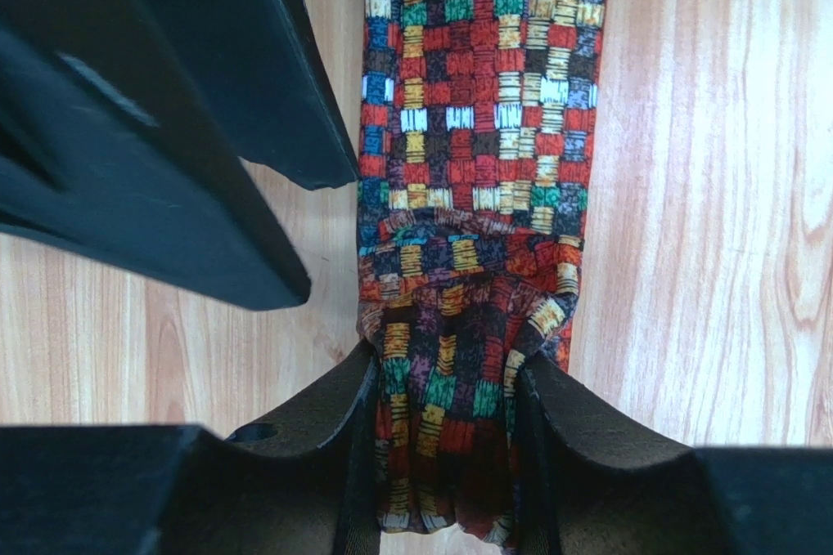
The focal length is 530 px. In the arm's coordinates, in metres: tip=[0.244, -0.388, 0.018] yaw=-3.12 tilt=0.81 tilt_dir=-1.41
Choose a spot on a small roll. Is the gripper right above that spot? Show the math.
Small roll: pixel (465, 286)
Spot straight below the gripper: (451, 333)
Gap right in the image ~ 0.004 m
Gap up in the image ~ 0.014 m
Image right, in the arm's axes = (cos(yaw), sin(yaw)) = (cos(-3.12), sin(-3.12)) = (-1.000, -0.022)
Image up, in the arm's axes = (-sin(yaw), cos(yaw)) = (0.022, -1.000)
Move = gap right * image right + gap up * image up = 0.004 * (-1.000, -0.022) + 0.014 * (0.022, -1.000) = (-0.004, -0.014) m
Target = tip + move = (0.244, -0.388) + (-0.004, -0.014) = (0.240, -0.402) m
Distance to move = sqrt((-0.004)**2 + (-0.014)**2) = 0.015 m
Lined up (within 0.02 m)? 0.015 < 0.02, so yes
